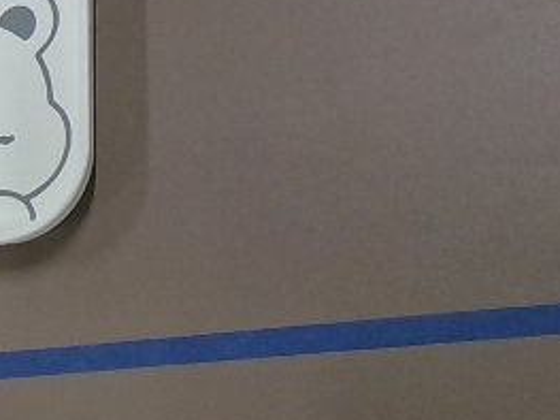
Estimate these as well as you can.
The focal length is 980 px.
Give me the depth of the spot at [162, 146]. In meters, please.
0.372
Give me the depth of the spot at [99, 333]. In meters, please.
0.360
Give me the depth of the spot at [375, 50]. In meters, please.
0.362
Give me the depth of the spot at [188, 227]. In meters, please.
0.362
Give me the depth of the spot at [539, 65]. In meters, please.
0.348
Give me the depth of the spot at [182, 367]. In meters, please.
0.350
